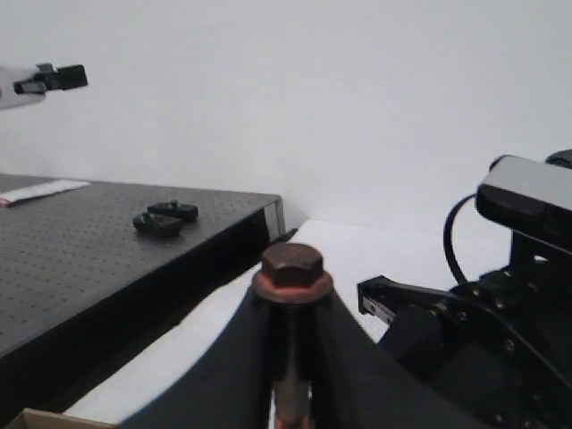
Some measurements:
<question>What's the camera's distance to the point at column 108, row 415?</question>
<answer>Its depth is about 42.2 centimetres.</answer>
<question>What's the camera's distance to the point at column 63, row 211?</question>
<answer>Its depth is about 90.8 centimetres.</answer>
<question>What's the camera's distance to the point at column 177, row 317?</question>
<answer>Its depth is about 60.0 centimetres.</answer>
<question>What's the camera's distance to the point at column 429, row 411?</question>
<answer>Its depth is about 6.3 centimetres.</answer>
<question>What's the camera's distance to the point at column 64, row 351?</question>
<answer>Its depth is about 48.8 centimetres.</answer>
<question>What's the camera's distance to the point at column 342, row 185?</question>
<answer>Its depth is about 81.3 centimetres.</answer>
